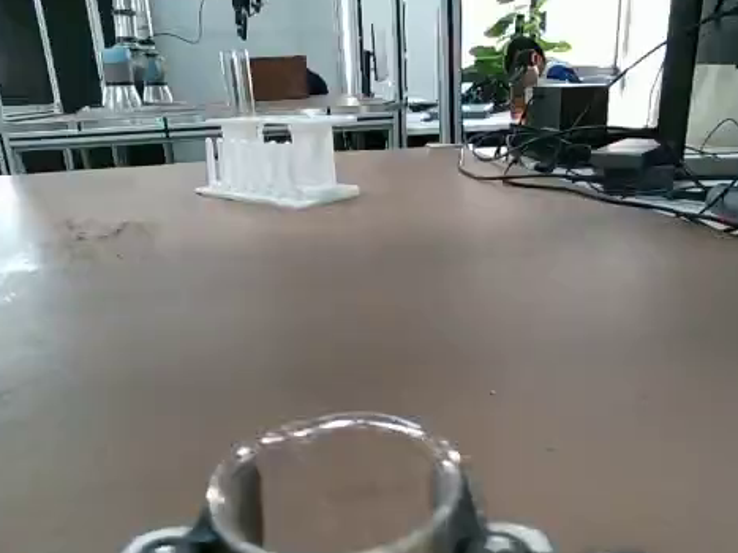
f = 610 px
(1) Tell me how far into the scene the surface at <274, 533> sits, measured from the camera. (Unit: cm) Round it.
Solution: 15 centimetres.
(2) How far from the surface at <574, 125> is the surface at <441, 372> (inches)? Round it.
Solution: 32 inches.
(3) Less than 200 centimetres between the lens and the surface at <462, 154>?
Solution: Yes.
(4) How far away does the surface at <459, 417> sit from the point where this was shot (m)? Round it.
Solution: 0.25 metres.
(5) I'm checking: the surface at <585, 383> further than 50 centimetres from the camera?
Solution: No.
